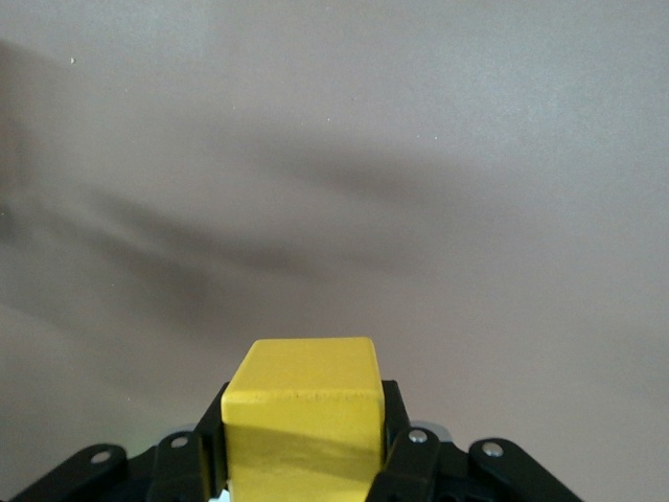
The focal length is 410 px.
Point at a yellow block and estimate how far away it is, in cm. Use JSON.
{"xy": [303, 400], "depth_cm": 12.6}
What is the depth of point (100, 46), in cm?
43.1
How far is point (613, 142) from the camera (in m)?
0.34
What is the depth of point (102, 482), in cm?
9.8
